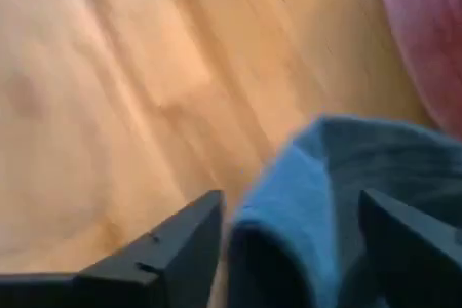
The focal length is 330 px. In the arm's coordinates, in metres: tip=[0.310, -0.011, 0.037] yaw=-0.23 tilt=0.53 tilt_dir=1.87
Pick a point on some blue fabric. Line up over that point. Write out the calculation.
Blue fabric: at (352, 154)
Going straight down, the gripper lands at: (306, 198)
Gap right in the image ≈ 0.017 m
Gap up in the image ≈ 0.018 m
Image right, in the arm's axes = (cos(yaw), sin(yaw)) = (cos(-0.23), sin(-0.23)) = (0.974, -0.228)
Image up, in the arm's axes = (-sin(yaw), cos(yaw)) = (0.228, 0.974)
Move = gap right * image right + gap up * image up = 0.017 * (0.974, -0.228) + 0.018 * (0.228, 0.974) = (0.021, 0.014) m
New position = tip + move = (0.310, -0.011) + (0.021, 0.014) = (0.331, 0.003) m
Distance to move = sqrt(0.021^2 + 0.014^2) = 0.025 m
Lined up before the move (within 0.02 m)? 0.025 >= 0.02, so no
